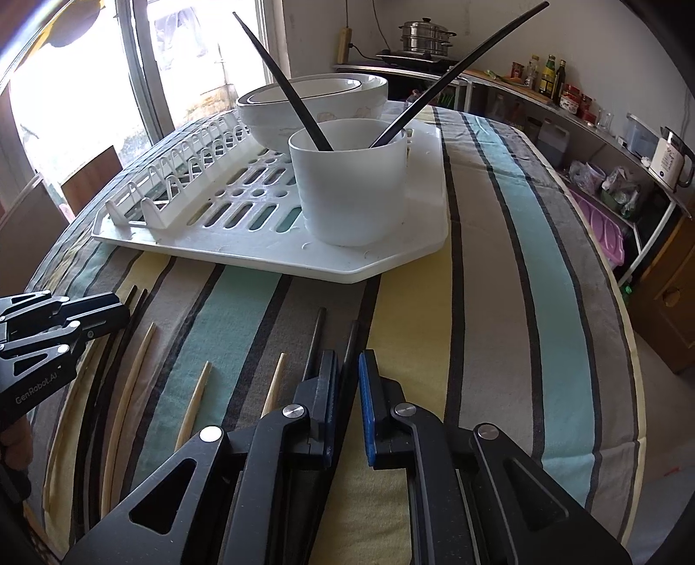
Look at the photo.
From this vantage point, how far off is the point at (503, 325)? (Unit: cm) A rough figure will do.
approx. 14 centimetres
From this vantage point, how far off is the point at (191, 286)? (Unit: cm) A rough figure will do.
approx. 16 centimetres
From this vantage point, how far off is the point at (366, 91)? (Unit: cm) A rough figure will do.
approx. 18 centimetres
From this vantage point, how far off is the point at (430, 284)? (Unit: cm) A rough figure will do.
approx. 16 centimetres
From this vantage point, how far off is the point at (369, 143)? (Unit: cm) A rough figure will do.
approx. 15 centimetres
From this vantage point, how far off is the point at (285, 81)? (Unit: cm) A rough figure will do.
approx. 13 centimetres
